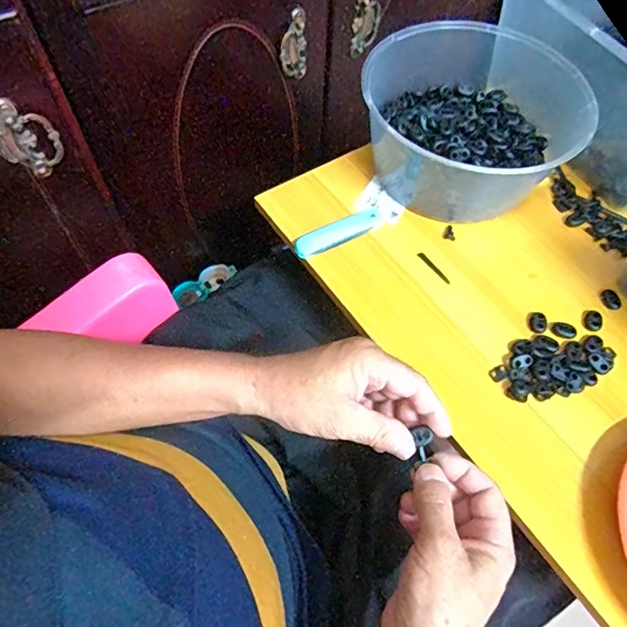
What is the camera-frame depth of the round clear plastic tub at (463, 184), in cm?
54.1
